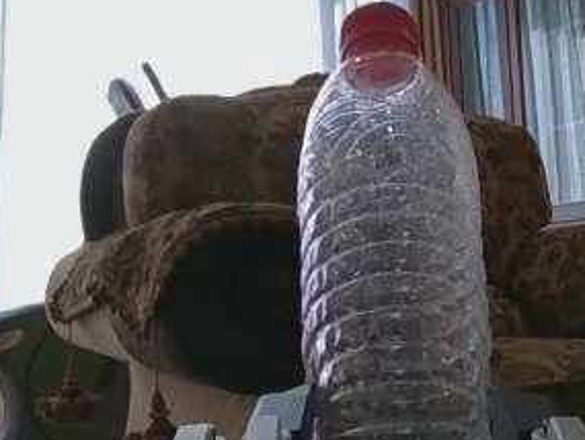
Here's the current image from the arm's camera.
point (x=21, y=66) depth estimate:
3.25 m
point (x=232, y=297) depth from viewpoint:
0.89 m
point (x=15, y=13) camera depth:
3.26 m
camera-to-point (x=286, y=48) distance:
3.71 m
